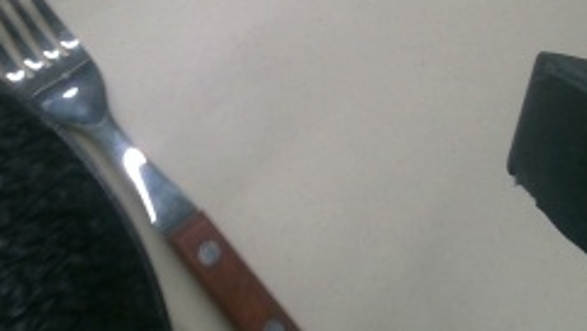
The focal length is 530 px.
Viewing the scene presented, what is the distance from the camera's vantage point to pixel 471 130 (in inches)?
7.74

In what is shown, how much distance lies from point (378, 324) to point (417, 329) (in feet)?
0.041

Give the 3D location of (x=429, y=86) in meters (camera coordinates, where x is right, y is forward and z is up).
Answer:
(0.048, 0.197, 0.029)

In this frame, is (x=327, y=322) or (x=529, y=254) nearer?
(x=327, y=322)

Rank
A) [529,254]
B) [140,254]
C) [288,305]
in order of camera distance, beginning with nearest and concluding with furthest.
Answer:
1. [140,254]
2. [288,305]
3. [529,254]

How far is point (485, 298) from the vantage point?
18.0 cm

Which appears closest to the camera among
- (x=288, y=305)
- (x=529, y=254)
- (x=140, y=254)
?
(x=140, y=254)

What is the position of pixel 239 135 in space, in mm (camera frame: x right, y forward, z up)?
(-18, 171, 10)

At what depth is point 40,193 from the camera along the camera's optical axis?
130 millimetres

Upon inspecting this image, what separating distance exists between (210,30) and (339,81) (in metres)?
0.048

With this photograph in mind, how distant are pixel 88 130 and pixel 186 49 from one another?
43mm

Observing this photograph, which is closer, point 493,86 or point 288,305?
point 288,305

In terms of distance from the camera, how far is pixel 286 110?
17.8 centimetres

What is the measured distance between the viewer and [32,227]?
0.129 m

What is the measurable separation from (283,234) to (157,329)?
0.051 meters

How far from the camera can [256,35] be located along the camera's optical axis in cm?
18.3

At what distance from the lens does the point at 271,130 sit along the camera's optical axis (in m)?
0.175

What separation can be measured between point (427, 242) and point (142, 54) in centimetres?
11.1

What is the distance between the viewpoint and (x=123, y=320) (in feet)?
0.421

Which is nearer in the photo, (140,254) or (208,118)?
(140,254)

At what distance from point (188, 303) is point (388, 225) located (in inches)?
2.69

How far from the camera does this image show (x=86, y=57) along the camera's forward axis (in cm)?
16.0

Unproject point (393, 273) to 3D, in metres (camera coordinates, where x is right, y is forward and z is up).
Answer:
(0.030, 0.173, -0.033)
